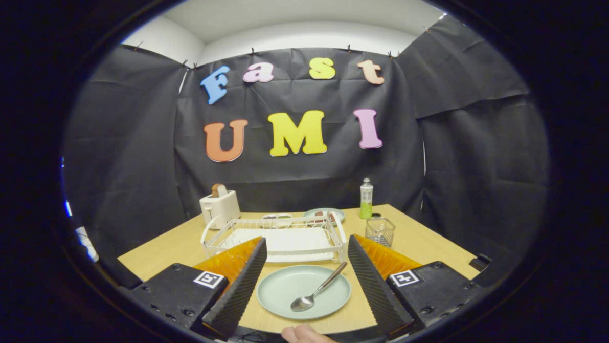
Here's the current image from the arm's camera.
The spot at column 230, row 80 has a depth from the camera of 901mm.
The distance between the lens and the spot at column 280, row 90 is 933mm.
Looking through the camera, the spot at column 344, row 127 is about 977mm away.
The range from the camera to the spot at column 284, row 99 is 939mm.
From the viewpoint of this photo, the spot at column 364, row 220 is 683mm away.
Relative to the camera, the spot at column 387, row 110 sits at a depth of 952mm.
The depth of the spot at column 315, row 221 is 632mm.
